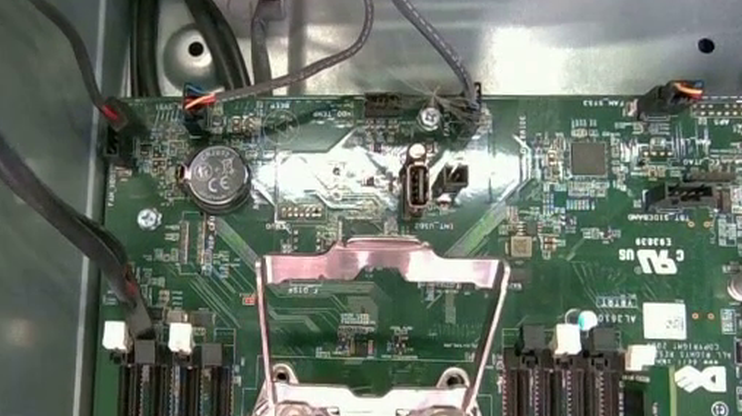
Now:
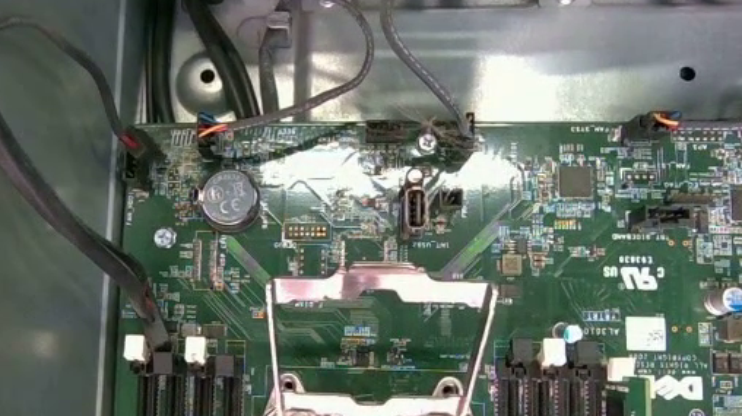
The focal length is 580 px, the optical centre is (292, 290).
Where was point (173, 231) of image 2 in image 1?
[157, 212]
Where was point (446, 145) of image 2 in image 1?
[451, 118]
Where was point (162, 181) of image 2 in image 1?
[147, 159]
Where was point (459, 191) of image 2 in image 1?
[464, 168]
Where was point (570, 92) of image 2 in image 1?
[581, 66]
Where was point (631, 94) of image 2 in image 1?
[646, 67]
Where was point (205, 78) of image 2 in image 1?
[193, 51]
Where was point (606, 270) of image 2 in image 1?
[622, 253]
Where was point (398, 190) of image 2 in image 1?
[399, 167]
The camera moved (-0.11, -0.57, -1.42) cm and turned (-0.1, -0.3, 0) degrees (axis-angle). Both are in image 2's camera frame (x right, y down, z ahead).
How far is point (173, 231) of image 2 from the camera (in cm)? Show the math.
Same point in image 1: (157, 212)
Lens distortion: small
Without the rotation = (157, 212) rotated by (0.1, 0.3, 0) degrees = (160, 211)
Shift in y = 211 - 231 = -20 px
Pixels from centre = 211 - 290 = -79 px
Depth = (focal length * move down - pixels from centre * move ahead) / shift = (580 * (-0.57) - (-79) * (-1.42)) / (-20) = (-330.6 - 112.18) / (-20) = -442.78 / (-20) = 22.1 cm
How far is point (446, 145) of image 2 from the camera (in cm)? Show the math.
Same point in image 1: (451, 118)
Lens distortion: small
Without the rotation = (451, 118) rotated by (0.1, 0.3, 0) degrees = (454, 117)
Shift in y = 117 - 145 = -28 px
Pixels from centre = 117 - 290 = -173 px
Depth = (focal length * move down - pixels from centre * move ahead) / shift = (580 * (-0.57) - (-173) * (-1.42)) / (-28) = (-330.6 - 245.66) / (-28) = -576.26 / (-28) = 20.6 cm
